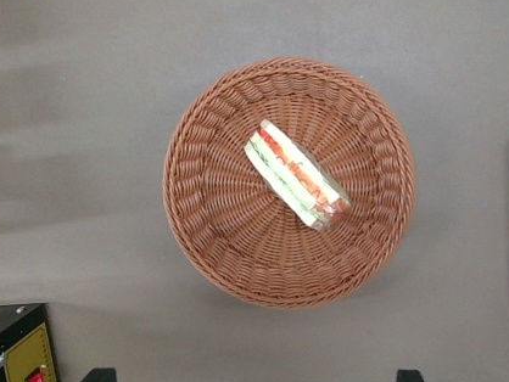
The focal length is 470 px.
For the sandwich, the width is 2.0 in.
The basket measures 11.4 in across.
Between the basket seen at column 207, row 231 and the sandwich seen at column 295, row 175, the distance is 6.1 in.
